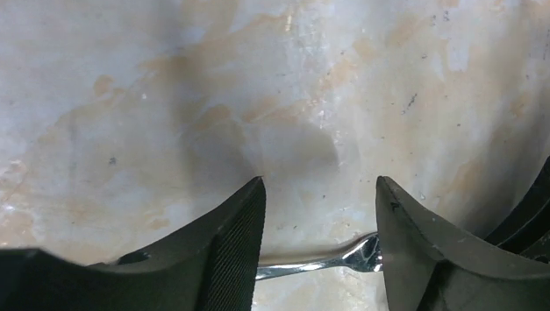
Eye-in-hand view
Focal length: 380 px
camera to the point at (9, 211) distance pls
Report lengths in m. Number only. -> 0.130
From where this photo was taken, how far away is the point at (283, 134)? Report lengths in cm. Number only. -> 15.0
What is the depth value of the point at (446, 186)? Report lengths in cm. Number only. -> 19.0
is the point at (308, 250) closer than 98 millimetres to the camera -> nope
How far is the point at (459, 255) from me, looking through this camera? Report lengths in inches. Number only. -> 2.8
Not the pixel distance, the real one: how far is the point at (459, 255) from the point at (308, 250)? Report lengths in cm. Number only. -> 10.9
